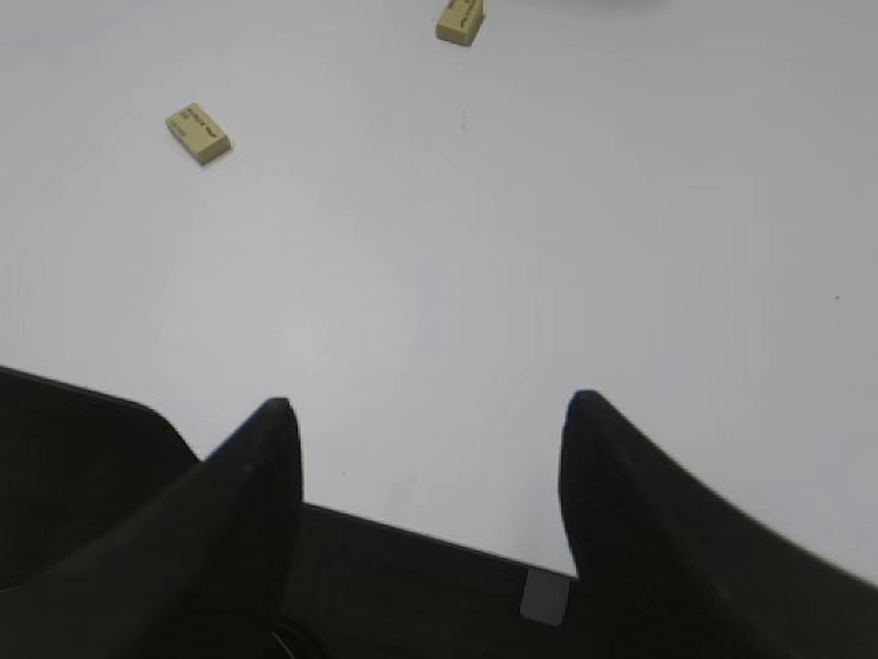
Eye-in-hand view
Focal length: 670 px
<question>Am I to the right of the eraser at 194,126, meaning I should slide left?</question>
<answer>Yes</answer>
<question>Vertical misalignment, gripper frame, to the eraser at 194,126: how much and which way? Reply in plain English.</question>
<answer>Offset is 0.7 cm up.</answer>
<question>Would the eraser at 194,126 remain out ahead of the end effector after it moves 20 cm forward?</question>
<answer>Yes</answer>
